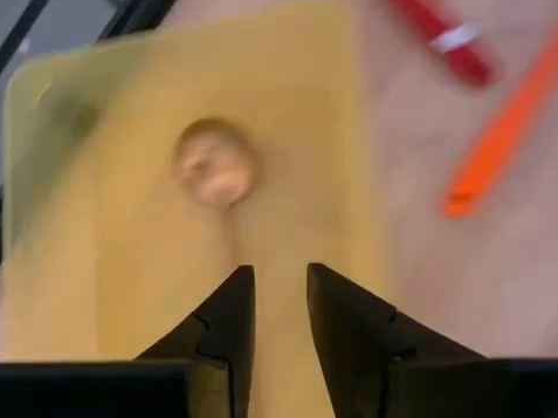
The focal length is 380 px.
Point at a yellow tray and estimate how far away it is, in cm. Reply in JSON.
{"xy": [123, 231], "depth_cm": 25.7}
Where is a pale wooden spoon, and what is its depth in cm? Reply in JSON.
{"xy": [214, 166], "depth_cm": 24.1}
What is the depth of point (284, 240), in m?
0.231
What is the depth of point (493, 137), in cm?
20.5
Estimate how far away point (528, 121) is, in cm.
20.6
